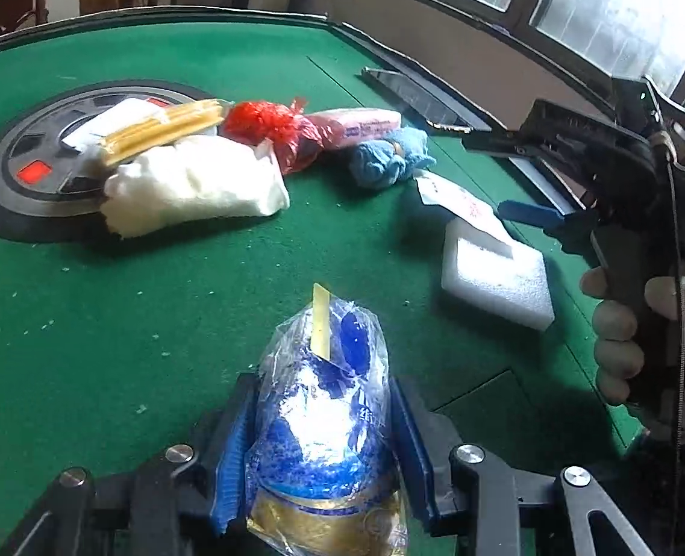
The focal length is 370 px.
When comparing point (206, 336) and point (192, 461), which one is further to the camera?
point (206, 336)

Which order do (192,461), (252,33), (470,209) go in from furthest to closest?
(252,33), (470,209), (192,461)

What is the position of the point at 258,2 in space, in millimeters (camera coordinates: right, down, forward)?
(-441, -1532, 1605)

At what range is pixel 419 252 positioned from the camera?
240 millimetres

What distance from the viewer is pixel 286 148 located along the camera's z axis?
0.233 meters

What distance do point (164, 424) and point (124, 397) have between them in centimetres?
2.1

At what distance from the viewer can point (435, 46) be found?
1.189 metres

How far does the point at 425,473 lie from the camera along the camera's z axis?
0.237ft

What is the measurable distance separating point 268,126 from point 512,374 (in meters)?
0.221

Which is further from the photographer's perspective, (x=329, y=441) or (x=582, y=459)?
(x=582, y=459)

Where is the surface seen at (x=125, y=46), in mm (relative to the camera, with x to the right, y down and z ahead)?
(-284, -315, 363)

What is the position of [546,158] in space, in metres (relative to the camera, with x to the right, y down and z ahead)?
(0.127, -0.074, 0.198)

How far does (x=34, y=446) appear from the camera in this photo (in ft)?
0.323

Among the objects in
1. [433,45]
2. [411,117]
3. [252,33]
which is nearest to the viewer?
[411,117]

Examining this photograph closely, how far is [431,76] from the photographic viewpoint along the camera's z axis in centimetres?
51.9

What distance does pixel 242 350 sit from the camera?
159mm

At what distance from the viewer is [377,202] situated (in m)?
0.262

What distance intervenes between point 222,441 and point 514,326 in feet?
0.663

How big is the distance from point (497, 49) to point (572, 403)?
119.5 cm

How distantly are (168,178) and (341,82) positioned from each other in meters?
0.328

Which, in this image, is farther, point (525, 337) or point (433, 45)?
point (433, 45)

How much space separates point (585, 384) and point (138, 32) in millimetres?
678

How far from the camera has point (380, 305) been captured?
0.201 metres
